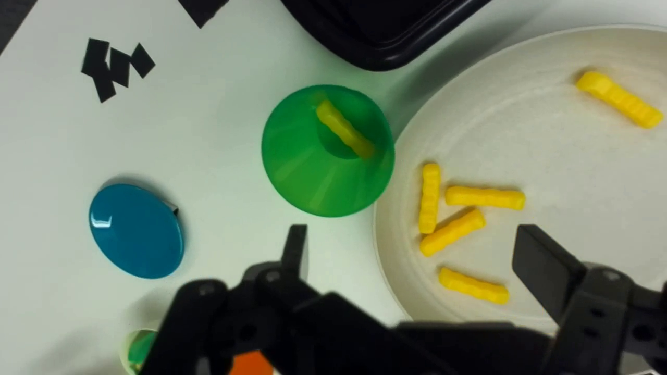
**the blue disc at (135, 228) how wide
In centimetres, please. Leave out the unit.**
9.8

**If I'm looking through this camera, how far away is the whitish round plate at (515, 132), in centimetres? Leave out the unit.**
26.2

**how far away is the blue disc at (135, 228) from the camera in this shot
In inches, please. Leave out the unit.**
14.0

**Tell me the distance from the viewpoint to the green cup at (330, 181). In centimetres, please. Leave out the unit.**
26.8

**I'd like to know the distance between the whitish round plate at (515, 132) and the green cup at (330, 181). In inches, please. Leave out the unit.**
5.2

